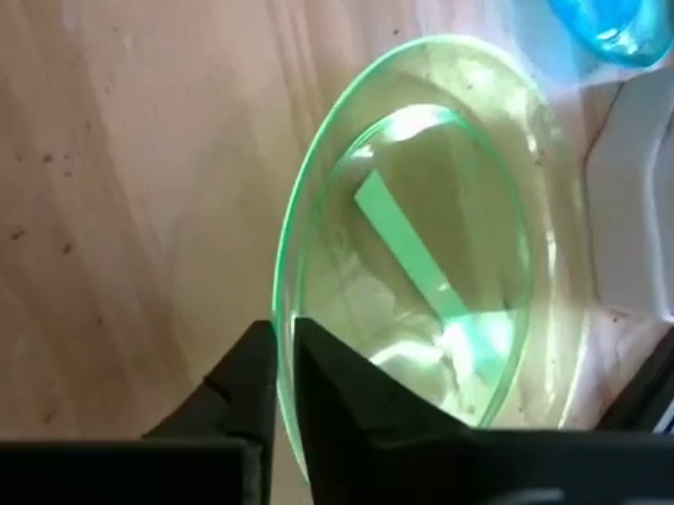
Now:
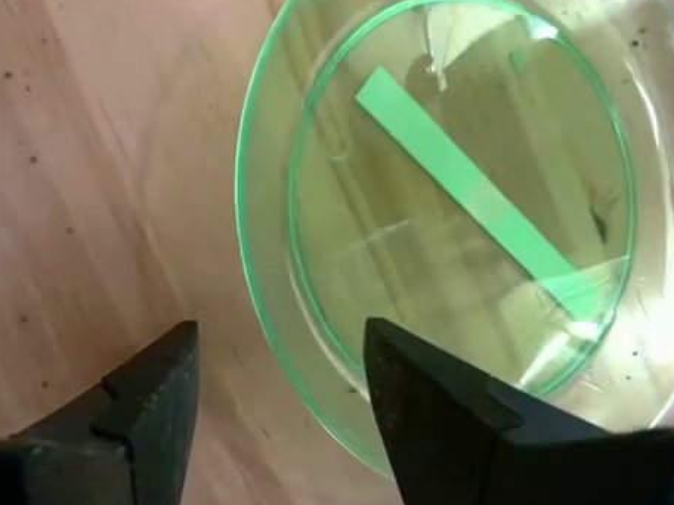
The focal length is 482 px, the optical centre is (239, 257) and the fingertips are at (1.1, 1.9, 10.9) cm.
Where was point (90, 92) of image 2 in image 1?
[129, 181]
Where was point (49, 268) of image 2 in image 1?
[76, 359]
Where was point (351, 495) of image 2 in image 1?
out of view
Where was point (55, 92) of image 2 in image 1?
[95, 178]
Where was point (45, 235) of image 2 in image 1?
[74, 327]
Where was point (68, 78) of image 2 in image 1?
[109, 166]
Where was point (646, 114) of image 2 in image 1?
[541, 219]
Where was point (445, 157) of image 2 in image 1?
[410, 247]
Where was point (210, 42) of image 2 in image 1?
[244, 140]
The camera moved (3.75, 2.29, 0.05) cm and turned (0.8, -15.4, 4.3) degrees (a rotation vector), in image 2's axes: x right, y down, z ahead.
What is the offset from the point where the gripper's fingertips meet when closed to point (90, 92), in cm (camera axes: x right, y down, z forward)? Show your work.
Match in image 1: (129, 181)
Lens distortion: small
Corrected for the turn = (129, 181) rotated by (-0.8, 15.4, -4.3) degrees = (255, 193)
Disparity in x = 255 - 90 = 165 px
Pixels from centre = 255 - 239 = 16 px
Depth = (focal length * move right - pixels from centre * move ahead) / disparity = (482 * 3.75 - 16 * 0.05) / 165 = (1807.5 - 0.8) / 165 = 1806.7 / 165 = 10.9 cm
Right of the camera = (x - centre x) * depth / focal length = (90 - 239) * 10.9 / 482 = -3.4 cm
Down from the camera = (y - centre y) * depth / focal length = (92 - 257) * 10.9 / 482 = -3.7 cm
From the fingertips = (right, down, depth) - fingertips = (-3.4, -3.7, 10.9) - (1.1, 1.9, 10.9) = (-4.5, -5.6, 0.0) cm
Would closing now pinch that exact spot? no
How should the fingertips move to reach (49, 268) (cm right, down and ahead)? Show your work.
Match in image 1: (76, 359)
Lens distortion: small
Corrected for the turn = (76, 359) rotated by (-0.8, 15.4, -4.3) degrees = (219, 368)
Disparity in x = 219 - 49 = 170 px
Pixels from centre = 219 - 239 = -20 px
Depth = (focal length * move right - pixels from centre * move ahead) / disparity = (482 * 3.75 - (-20) * 0.05) / 170 = (1807.5 - (-1)) / 170 = 1808.5 / 170 = 10.6 cm
Right of the camera = (x - centre x) * depth / focal length = (49 - 239) * 10.6 / 482 = -4.2 cm
Down from the camera = (y - centre y) * depth / focal length = (268 - 257) * 10.6 / 482 = 0.2 cm
From the fingertips = (right, down, depth) - fingertips = (-4.2, 0.2, 10.6) - (1.1, 1.9, 10.9) = (-5.3, -1.7, -0.3) cm
Would closing now pinch that exact spot? no
